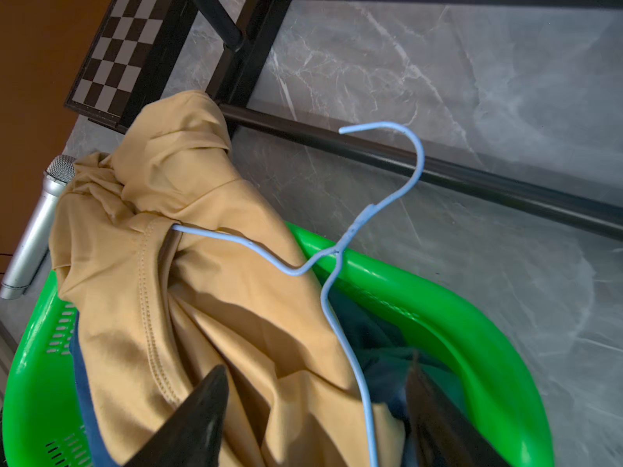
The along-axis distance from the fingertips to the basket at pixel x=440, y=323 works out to 4 centimeters.
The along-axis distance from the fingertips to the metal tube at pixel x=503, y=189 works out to 12 centimeters.
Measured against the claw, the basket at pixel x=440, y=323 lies right.
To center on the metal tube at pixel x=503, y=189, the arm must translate right.
